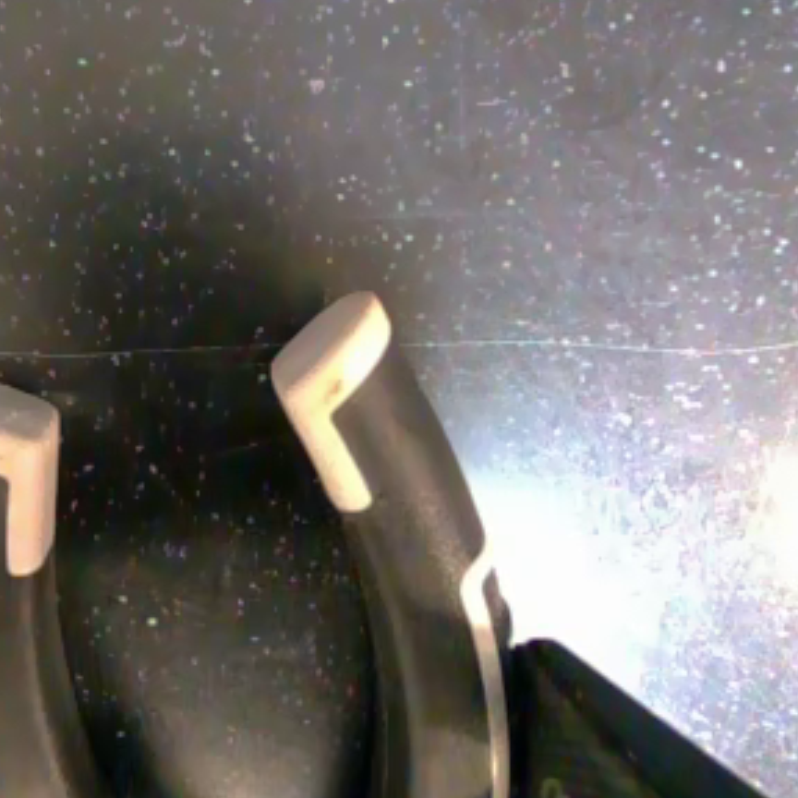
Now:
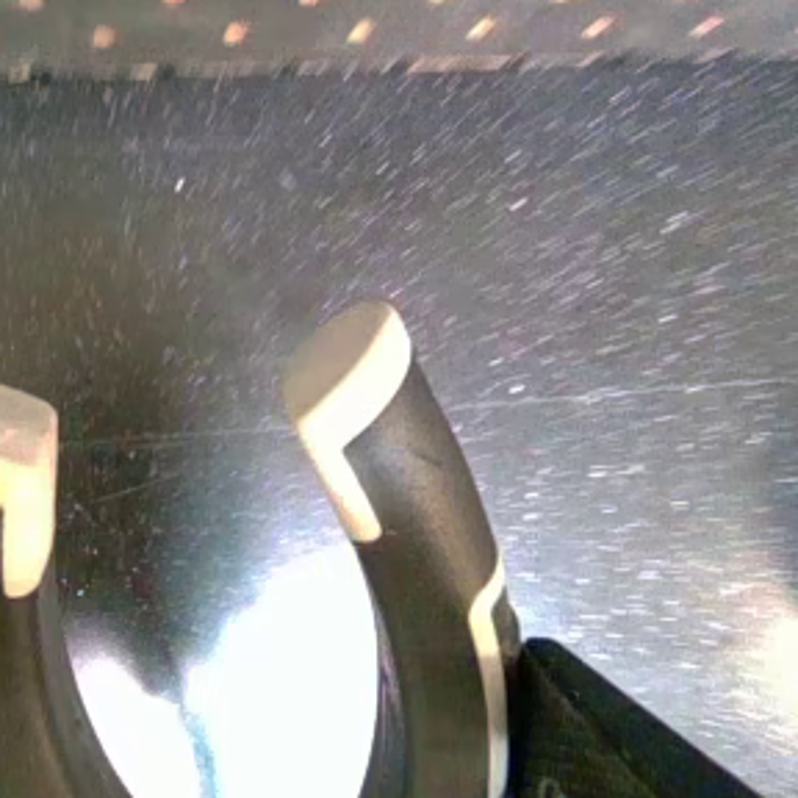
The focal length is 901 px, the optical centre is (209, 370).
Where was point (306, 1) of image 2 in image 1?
out of view
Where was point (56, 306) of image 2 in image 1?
[132, 68]
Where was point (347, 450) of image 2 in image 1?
moved
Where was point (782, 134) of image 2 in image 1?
out of view
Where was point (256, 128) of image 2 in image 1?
out of view
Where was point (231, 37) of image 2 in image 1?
out of view
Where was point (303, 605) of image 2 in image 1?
hidden
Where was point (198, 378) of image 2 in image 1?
[405, 234]
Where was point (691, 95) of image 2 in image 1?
out of view
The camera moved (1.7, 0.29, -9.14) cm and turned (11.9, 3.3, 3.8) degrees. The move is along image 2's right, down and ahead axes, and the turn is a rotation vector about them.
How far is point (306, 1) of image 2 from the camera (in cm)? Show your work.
Match in image 1: out of view, so can't triangulate
Depth ≈ 17.5 cm
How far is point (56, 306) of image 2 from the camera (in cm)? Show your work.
Match in image 1: (132, 68)
Lens distortion: small
With the camera's turn undone = (132, 68) rotated by (-11.9, -3.3, -3.8) degrees = (71, 271)
Shift in y = 271 − 306 = -35 px
Pixels from centre = 271 − 370 = -99 px
Depth = (focal length × move down − pixels from centre × move ahead) ÷ shift = (901 × 0.29 − (-99) × (-9.14)) ÷ (-35) = (261.29 − 904.86) ÷ (-35) = -643.57 ÷ (-35) = 18.4 cm
